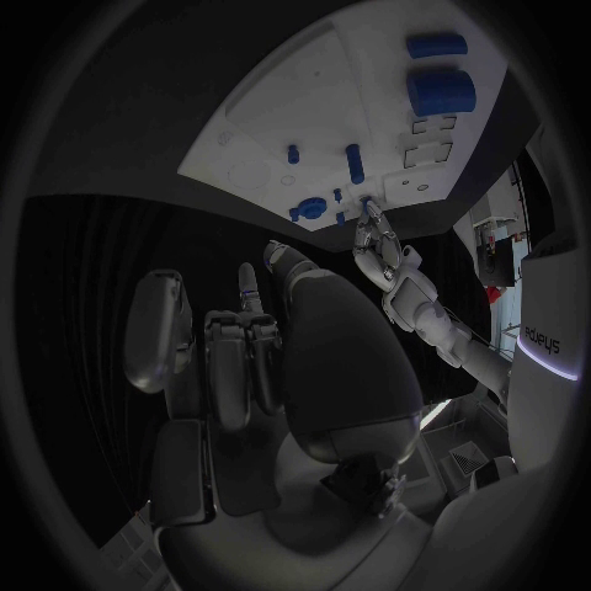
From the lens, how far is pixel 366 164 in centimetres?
20.8

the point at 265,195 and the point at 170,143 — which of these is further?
the point at 265,195

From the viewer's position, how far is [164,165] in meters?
0.16

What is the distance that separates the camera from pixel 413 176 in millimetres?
211

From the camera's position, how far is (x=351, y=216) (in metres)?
0.40

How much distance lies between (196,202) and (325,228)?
1.205ft

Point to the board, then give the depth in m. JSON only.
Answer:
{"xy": [264, 111], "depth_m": 0.112}

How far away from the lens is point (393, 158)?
187 millimetres

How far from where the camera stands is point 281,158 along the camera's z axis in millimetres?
175

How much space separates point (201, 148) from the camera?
148 millimetres

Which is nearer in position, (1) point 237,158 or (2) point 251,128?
(2) point 251,128

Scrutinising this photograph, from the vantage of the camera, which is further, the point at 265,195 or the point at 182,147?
the point at 265,195

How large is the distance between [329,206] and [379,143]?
0.18 meters

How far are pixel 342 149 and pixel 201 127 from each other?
164mm

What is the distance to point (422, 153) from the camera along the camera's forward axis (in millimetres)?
143

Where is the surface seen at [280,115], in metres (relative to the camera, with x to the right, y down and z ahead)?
(-0.010, -0.133, 0.118)

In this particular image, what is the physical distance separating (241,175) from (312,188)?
12.6cm

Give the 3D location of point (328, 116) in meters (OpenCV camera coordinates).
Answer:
(0.036, -0.138, 0.123)
